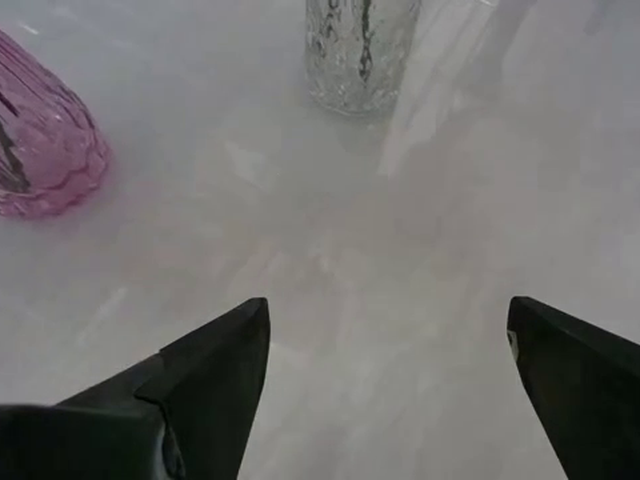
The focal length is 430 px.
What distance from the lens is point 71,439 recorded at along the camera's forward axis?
0.04 meters

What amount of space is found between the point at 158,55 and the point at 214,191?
12.1 centimetres

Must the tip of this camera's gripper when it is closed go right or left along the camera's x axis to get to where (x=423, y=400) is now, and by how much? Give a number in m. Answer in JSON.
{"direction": "right", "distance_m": 0.035}

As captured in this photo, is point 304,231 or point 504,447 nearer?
point 504,447

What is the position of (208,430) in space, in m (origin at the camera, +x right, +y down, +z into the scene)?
(-0.019, 0.032, 0.074)

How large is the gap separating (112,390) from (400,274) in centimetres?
19.4

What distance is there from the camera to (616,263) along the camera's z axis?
9.85 inches

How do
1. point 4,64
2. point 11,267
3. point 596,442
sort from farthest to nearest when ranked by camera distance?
point 11,267
point 4,64
point 596,442

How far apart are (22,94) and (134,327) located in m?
0.12

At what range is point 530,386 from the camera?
0.304 ft

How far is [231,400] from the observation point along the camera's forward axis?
83 mm

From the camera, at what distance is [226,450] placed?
0.267 ft

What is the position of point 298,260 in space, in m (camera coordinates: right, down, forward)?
(-0.012, 0.012, 0.244)

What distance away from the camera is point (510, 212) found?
10.37 inches

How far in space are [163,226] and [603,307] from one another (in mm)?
257

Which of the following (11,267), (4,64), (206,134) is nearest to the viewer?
(4,64)

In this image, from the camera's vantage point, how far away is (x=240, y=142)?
27.9 cm

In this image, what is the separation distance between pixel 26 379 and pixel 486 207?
263mm

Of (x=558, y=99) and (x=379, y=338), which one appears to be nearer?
(x=379, y=338)

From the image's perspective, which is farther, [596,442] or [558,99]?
[558,99]

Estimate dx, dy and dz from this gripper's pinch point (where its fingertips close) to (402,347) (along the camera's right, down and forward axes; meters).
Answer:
(0.026, 0.036, 0.116)

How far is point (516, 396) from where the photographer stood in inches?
8.48

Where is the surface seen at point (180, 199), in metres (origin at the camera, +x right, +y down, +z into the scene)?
(-0.081, -0.024, 0.258)

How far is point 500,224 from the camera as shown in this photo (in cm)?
25.9

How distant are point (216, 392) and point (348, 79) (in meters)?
0.23

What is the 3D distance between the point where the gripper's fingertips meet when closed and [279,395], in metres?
0.12

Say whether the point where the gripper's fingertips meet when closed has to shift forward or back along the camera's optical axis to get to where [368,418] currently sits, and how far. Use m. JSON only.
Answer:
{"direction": "forward", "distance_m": 0.100}
